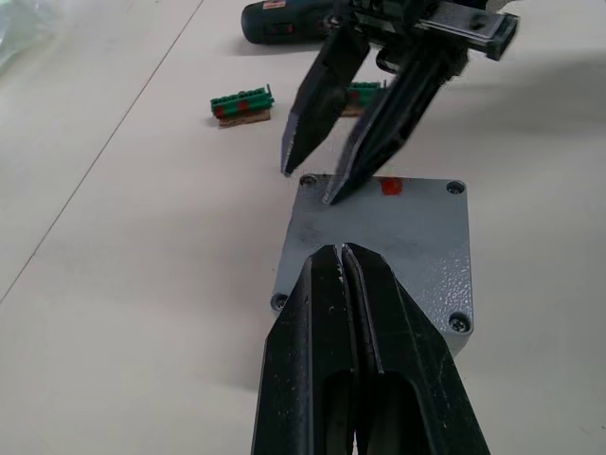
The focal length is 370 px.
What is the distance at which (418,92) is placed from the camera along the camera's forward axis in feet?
0.503

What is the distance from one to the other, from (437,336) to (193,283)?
0.181 metres

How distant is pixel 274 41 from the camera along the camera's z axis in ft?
1.132

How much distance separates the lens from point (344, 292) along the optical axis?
0.072 metres

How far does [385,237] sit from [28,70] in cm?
44.8

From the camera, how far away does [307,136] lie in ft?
0.589

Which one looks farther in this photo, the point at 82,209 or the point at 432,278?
the point at 82,209

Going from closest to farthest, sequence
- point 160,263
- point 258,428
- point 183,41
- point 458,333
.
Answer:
point 258,428, point 458,333, point 160,263, point 183,41

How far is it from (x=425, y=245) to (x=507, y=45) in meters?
0.081

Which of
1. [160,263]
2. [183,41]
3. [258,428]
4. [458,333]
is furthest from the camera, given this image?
[183,41]

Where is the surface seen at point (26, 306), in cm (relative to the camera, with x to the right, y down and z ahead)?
(-17.6, 5.1, 23.1)

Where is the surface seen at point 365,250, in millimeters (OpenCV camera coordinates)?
(14, 6, 86)

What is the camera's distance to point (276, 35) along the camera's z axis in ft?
1.109

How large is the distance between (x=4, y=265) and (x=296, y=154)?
0.225m

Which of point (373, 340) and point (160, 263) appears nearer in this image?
point (373, 340)

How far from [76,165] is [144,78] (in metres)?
0.115

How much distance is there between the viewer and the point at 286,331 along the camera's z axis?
6.5 cm

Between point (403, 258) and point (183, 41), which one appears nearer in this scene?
point (403, 258)

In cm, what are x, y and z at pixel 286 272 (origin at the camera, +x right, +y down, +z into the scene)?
(-0.7, 1.7, 14.0)

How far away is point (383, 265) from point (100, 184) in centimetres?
27.2

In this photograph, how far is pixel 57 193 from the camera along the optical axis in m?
0.286

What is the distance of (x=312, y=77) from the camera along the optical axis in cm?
17.7

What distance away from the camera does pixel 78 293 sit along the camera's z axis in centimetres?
23.1
